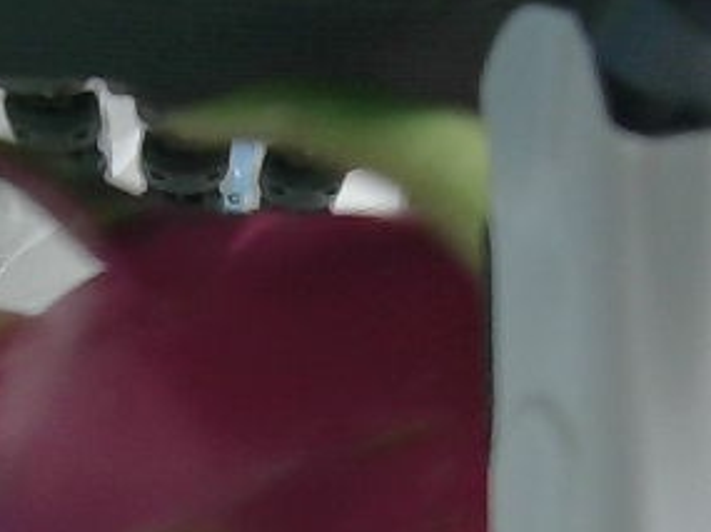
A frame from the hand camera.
Q1. how about point (x=639, y=480), is it farther than 1 in from the camera
A1. Yes

Q2. What is the distance between the camera and point (x=273, y=353)? Round it.
A2. Depth: 4 in.

Q3. Which one is closer up, point (x=607, y=16) or point (x=128, y=68)?
A3. Point (x=607, y=16).

